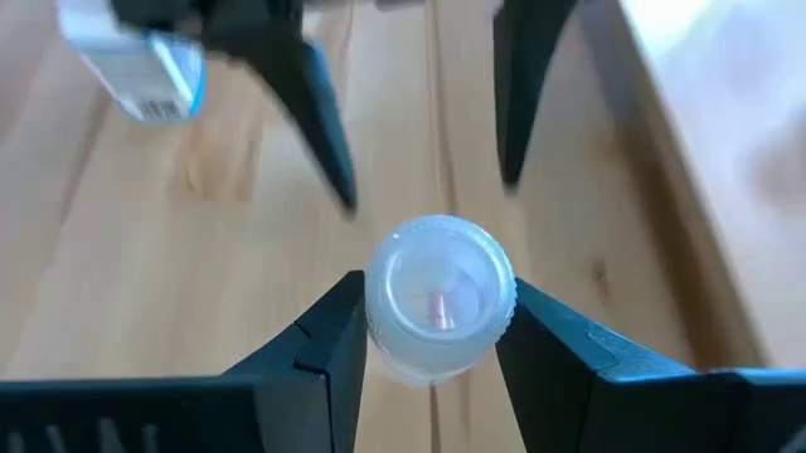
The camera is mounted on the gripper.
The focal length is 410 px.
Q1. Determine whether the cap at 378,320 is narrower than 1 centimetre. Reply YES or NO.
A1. NO.

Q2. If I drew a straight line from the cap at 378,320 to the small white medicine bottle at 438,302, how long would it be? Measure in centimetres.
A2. About 1.3 centimetres.

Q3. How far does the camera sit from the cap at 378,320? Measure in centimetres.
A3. About 8.5 centimetres.

